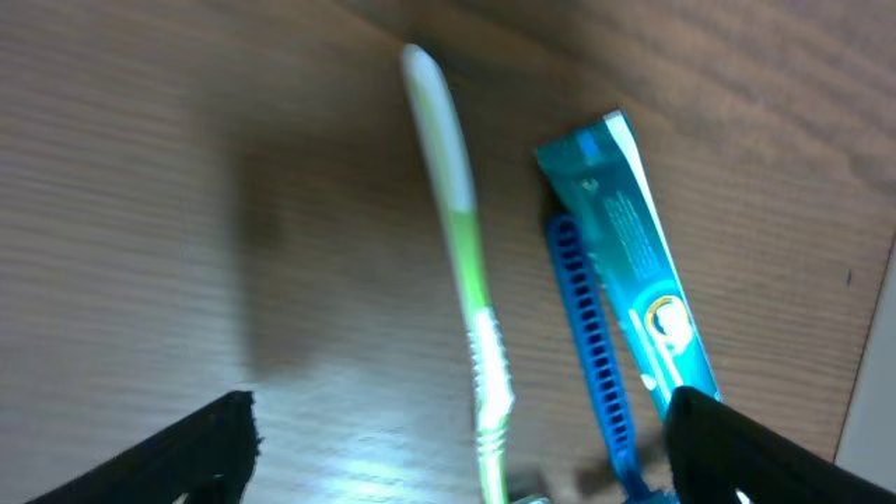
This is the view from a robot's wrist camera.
<question>How big is the sideways gap from the hand to the toothbrush, and which way? (in millimeters) Roughly is fine. Tell me briefly.</question>
<answer>For the toothbrush: 3 mm to the left.</answer>
<question>What horizontal-and-vertical displacement aligns the gripper with the toothpaste tube? (in millimeters) Roughly is fine. Tell me briefly.</question>
<answer>Move the gripper 46 mm to the right and 34 mm up.</answer>
<question>Given the gripper's current pointing direction, how far ahead of the fingertips is the toothbrush? (in millimeters) Roughly is fine. Tell me briefly.</question>
<answer>73 mm from the fingertips.</answer>
